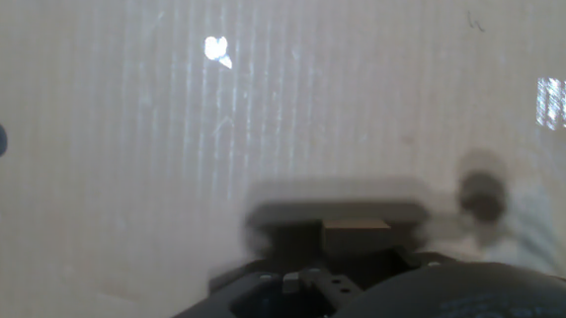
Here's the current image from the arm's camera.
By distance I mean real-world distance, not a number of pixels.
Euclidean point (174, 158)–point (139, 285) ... 6.8 centimeters
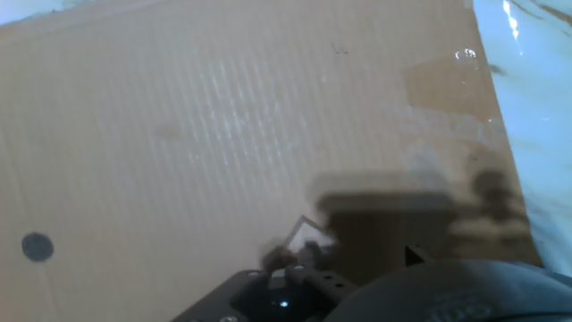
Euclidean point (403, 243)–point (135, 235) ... 19.6 centimeters
